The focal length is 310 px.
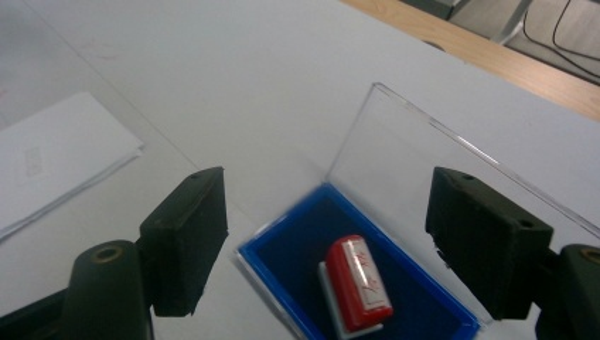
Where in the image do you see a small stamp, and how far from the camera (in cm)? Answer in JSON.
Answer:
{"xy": [358, 282], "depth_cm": 16.4}

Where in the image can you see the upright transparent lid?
[425, 163]

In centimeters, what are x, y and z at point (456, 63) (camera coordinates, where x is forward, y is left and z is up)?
(34.3, -17.6, 11.9)

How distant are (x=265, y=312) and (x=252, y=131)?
0.154m

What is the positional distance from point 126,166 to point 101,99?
9.4cm

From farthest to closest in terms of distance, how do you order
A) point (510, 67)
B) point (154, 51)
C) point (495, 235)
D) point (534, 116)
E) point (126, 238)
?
1. point (510, 67)
2. point (154, 51)
3. point (534, 116)
4. point (126, 238)
5. point (495, 235)

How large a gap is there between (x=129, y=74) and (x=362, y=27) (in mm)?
273

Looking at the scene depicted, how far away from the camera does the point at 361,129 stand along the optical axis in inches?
11.17

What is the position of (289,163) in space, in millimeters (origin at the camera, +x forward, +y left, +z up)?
(263, 9, 5)

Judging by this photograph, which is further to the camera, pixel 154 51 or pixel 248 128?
pixel 154 51

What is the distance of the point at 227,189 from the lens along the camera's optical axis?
247 mm

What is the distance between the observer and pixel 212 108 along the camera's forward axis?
296mm

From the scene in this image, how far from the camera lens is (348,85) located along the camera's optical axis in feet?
1.045

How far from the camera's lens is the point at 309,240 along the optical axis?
0.210 m

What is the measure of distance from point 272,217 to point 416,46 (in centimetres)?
27.1

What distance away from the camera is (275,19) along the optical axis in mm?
385

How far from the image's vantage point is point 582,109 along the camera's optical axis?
339mm

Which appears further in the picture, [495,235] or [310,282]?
[310,282]

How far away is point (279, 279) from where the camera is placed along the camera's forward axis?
0.194 metres
